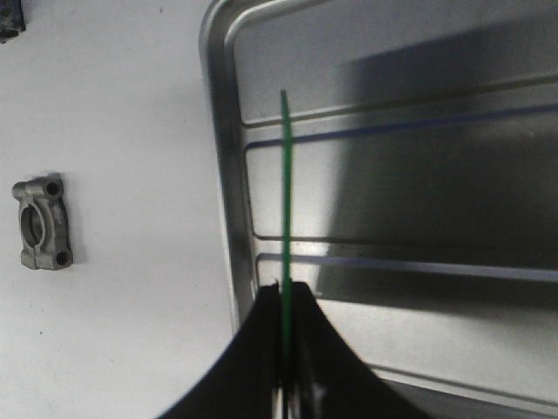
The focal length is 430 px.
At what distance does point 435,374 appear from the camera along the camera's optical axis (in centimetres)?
13.7

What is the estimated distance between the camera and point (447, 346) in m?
0.13

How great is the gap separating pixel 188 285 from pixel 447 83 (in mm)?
140

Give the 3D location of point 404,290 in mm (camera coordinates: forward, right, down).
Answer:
(139, 41, 29)

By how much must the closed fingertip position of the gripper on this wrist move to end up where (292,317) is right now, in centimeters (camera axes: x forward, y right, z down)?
(-2.2, 0.1, -0.6)

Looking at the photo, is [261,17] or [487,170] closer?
[487,170]

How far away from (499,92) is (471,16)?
22mm

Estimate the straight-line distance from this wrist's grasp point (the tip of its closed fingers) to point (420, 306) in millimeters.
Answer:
47

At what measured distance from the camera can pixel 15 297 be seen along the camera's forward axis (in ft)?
1.01

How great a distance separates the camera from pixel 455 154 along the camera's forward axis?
0.12 meters

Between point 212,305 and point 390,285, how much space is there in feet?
0.29

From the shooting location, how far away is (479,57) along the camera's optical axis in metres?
0.12

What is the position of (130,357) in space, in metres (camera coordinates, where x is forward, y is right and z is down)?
(0.237, -0.080, 0.086)

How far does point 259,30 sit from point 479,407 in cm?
14.3

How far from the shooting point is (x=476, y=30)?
0.12 meters

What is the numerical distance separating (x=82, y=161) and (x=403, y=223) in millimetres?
180

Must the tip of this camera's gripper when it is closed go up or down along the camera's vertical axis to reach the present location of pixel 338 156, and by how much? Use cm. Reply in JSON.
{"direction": "up", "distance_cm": 4.6}

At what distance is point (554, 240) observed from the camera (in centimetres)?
11.4

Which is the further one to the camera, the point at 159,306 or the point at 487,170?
the point at 159,306

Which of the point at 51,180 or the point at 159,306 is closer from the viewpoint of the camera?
the point at 159,306

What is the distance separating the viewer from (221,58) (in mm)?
165

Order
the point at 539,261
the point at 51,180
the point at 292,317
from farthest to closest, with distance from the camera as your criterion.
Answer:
the point at 51,180
the point at 539,261
the point at 292,317

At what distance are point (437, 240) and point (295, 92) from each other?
6.9 centimetres

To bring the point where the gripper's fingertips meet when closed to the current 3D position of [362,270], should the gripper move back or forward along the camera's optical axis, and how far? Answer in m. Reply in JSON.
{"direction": "forward", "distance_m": 0.030}

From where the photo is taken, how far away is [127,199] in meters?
0.22

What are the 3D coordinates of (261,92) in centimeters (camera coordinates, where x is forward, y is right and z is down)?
(16.0, -0.6, -4.0)

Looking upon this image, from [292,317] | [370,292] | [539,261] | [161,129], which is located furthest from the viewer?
[161,129]
